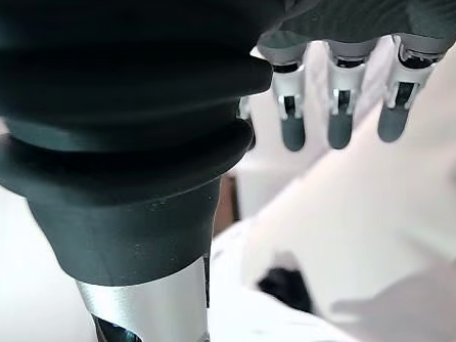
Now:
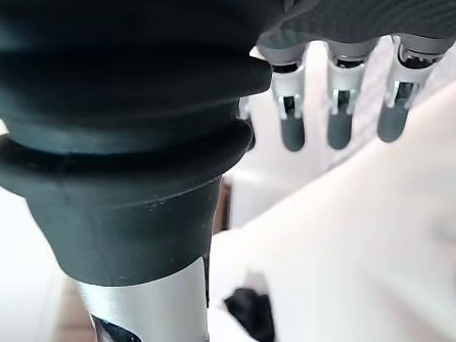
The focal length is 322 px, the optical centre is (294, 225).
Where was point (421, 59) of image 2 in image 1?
on the gripper
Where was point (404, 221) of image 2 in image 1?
[419, 176]
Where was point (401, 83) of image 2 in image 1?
on the gripper
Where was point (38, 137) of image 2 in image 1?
on the gripper
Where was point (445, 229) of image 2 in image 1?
out of view
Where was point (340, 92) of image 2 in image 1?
on the gripper
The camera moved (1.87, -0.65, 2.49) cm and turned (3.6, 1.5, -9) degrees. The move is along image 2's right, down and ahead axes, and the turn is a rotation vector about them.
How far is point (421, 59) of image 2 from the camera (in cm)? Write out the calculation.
Same point in image 1: it moves with the camera, so can't triangulate
Depth by eye ≈ 11.9 cm
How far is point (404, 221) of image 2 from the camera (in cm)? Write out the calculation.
Same point in image 1: (419, 176)
Lens distortion: small
Without the rotation = (419, 176) rotated by (-3.6, -1.5, 9) degrees = (413, 216)
Shift in x = 413 - 404 = 9 px, too small to triangulate
Depth by eye ≈ 34.8 cm
